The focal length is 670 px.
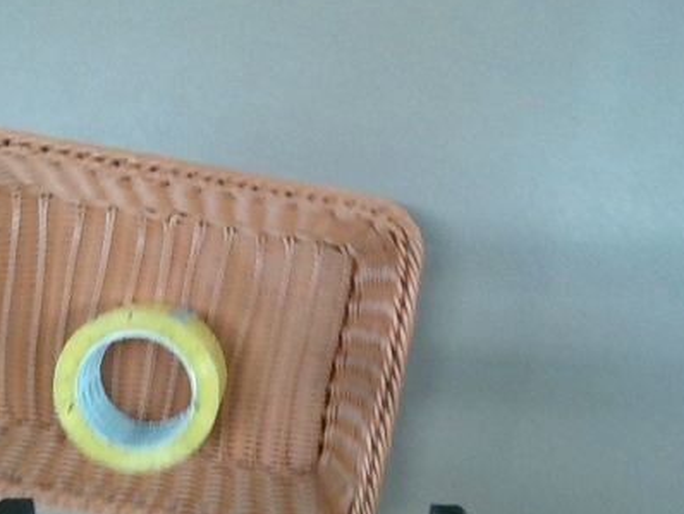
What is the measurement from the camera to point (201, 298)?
0.478m

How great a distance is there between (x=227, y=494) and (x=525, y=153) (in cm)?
32.3

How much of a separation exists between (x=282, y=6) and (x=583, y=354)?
33.5 centimetres

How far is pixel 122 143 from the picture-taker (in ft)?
1.533

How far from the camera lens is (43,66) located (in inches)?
18.04

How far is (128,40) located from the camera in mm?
462

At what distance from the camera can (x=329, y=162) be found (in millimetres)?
482

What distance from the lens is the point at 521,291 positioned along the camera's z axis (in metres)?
0.503

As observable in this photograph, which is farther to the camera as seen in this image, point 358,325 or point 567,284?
point 567,284

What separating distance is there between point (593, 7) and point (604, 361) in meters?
0.254

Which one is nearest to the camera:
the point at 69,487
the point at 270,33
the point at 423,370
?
the point at 69,487

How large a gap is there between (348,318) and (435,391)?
3.46 inches

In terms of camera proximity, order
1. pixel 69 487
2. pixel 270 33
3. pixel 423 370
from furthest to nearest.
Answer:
1. pixel 423 370
2. pixel 270 33
3. pixel 69 487

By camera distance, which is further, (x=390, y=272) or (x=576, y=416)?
(x=576, y=416)

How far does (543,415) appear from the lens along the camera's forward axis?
1.684 feet

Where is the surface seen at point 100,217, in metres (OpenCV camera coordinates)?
(-0.174, -0.029, 0.467)

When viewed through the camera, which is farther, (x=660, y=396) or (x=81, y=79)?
(x=660, y=396)

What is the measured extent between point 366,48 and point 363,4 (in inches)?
1.20

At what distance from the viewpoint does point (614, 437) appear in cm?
52.0

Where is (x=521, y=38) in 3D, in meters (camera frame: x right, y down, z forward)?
(0.124, -0.152, 0.488)

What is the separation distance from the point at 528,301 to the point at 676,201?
0.416 ft

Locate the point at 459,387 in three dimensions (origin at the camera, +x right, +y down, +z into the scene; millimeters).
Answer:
(87, 98, 506)

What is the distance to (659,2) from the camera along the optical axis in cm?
49.5
